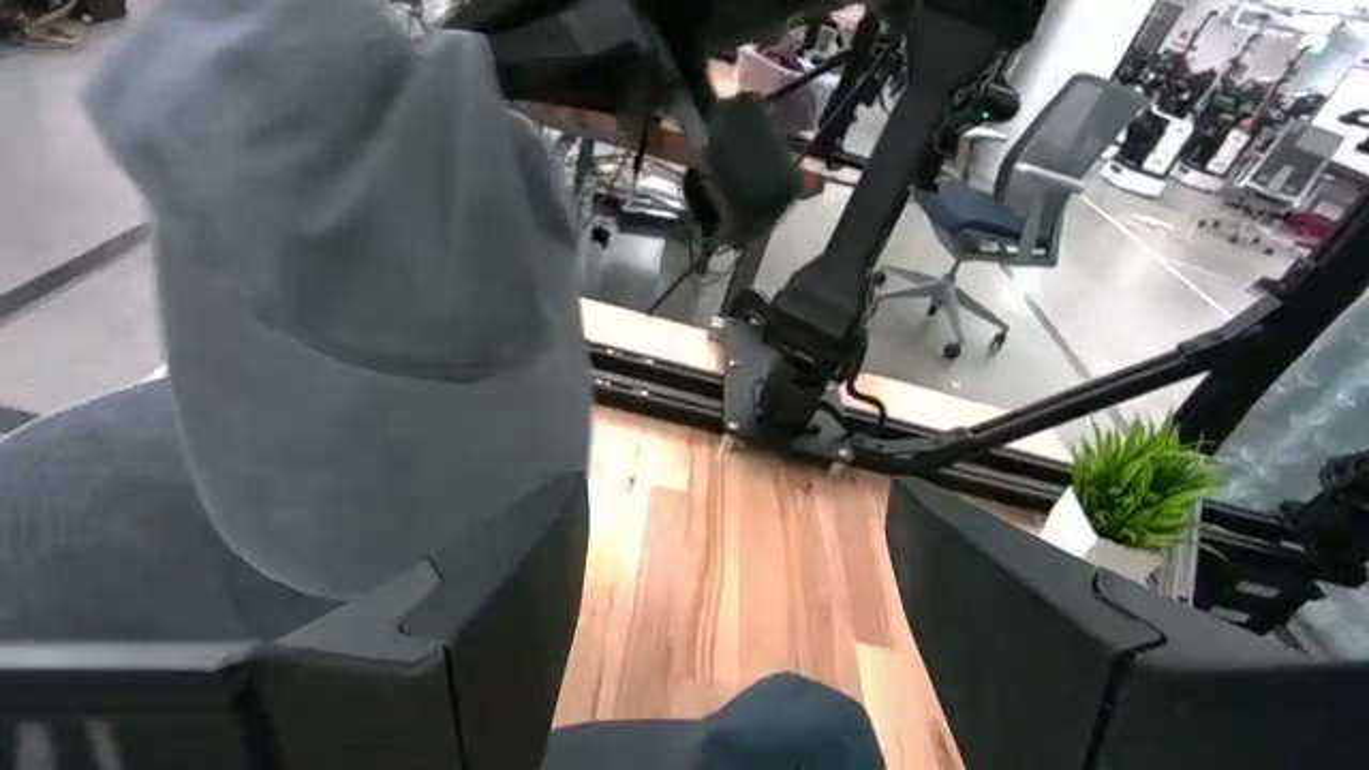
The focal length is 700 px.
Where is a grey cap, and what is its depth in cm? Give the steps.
Position in the image: (343, 279)
Edges: (163, 325), (569, 211)
Span in the image = sqrt((569 - 163)**2 + (325 - 211)**2) = 422 px
Actual span ~ 12.8 cm
Depth = focal length * actual span / span in the image = 700 * 12.8 / 422 = 21.2 cm
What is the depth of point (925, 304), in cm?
339.1
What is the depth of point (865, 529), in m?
0.609
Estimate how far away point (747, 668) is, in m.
0.464
